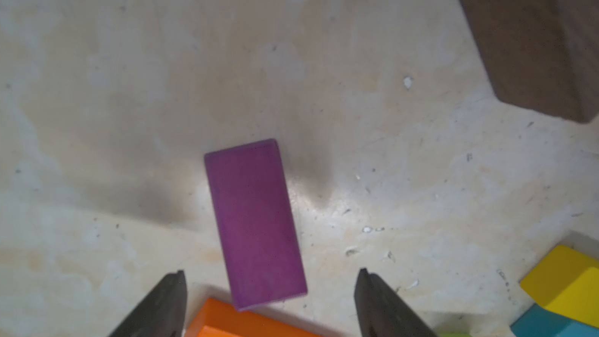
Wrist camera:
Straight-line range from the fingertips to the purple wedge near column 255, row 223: 2.1 centimetres.
